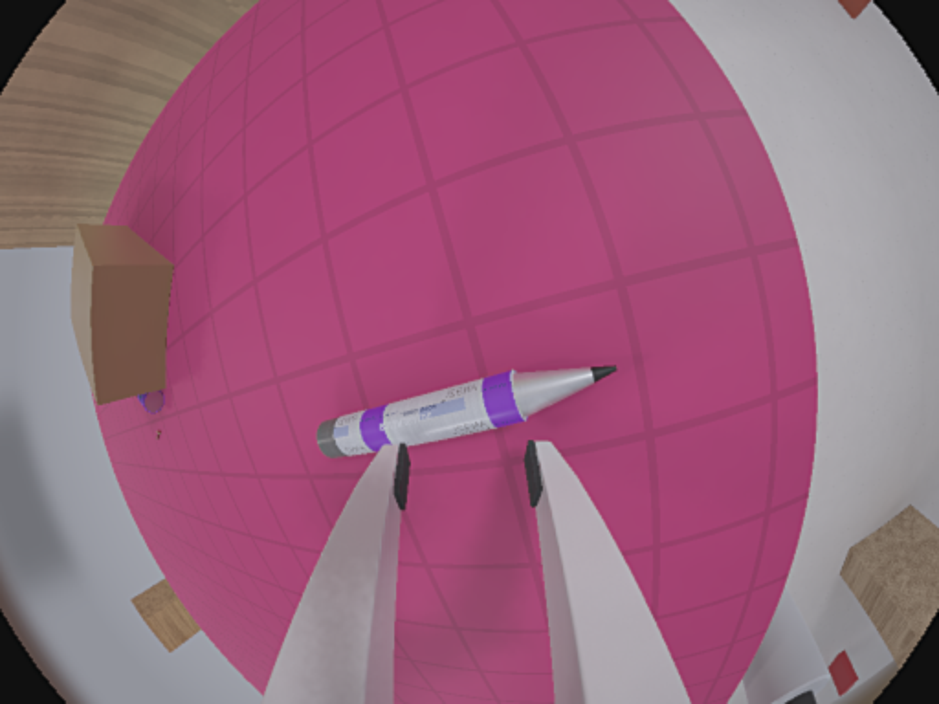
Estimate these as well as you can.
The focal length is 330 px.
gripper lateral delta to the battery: Left by 306 mm.
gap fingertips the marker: 16 mm.
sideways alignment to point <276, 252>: Left by 103 mm.
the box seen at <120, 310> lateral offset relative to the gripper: Left by 275 mm.
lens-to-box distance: 158 mm.
